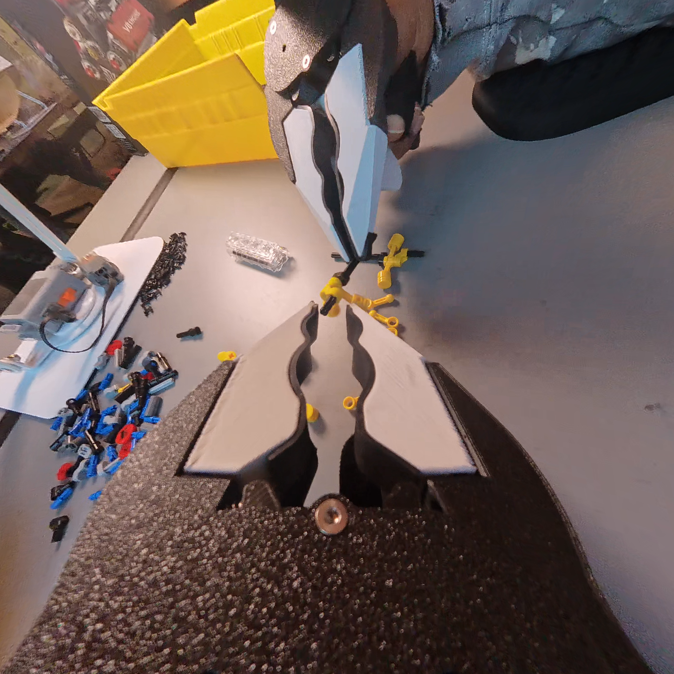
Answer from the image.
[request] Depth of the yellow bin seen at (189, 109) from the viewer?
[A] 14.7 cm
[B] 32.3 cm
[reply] B
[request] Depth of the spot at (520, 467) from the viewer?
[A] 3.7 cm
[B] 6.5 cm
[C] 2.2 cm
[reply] B
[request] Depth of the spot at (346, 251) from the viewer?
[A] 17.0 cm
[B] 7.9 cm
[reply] A
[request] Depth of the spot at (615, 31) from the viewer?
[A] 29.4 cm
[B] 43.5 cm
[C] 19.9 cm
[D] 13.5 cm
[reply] C
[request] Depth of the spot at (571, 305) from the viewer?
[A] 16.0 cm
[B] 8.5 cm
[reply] A
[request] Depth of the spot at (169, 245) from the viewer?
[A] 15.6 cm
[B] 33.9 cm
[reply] B
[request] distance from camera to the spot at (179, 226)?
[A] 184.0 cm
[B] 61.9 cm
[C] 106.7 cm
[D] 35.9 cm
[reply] D
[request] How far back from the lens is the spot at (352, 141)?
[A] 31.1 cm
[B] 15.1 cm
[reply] B
